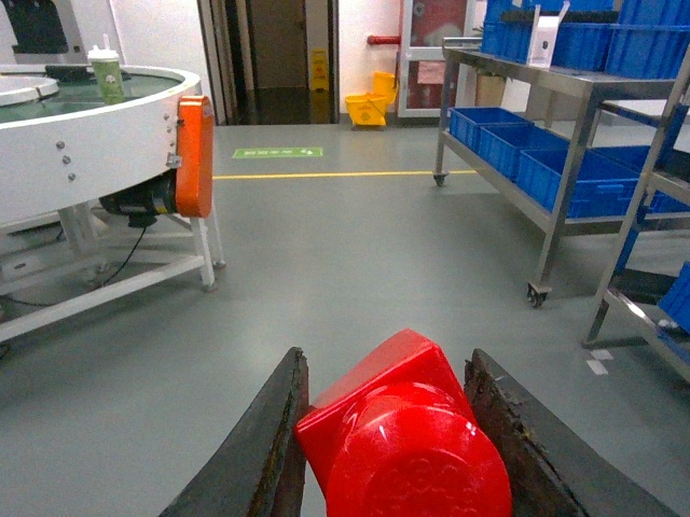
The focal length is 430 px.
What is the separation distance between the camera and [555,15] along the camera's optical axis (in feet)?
6.006

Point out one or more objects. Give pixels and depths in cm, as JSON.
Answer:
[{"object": "red block", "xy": [399, 442], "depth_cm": 6.7}]

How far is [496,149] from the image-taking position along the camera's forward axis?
7.144 ft

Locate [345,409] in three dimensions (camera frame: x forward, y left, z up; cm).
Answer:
(7.9, 0.1, -2.6)

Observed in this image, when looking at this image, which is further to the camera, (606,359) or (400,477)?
(606,359)

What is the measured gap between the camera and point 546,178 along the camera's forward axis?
176.3 cm

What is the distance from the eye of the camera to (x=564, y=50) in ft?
6.237

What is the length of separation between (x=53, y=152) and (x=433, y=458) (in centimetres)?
140.5

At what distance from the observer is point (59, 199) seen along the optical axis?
1.210 m

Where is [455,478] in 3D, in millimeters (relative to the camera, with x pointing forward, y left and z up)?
(66, -16, -32)

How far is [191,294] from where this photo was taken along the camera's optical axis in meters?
1.930

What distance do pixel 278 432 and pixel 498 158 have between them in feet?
7.588

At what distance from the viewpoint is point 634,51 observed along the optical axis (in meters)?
1.577

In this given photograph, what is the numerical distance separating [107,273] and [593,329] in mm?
2038

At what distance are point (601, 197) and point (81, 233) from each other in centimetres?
214.6

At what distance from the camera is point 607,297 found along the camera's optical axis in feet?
4.881

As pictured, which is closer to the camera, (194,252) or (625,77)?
(625,77)

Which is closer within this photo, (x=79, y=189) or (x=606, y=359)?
(x=79, y=189)
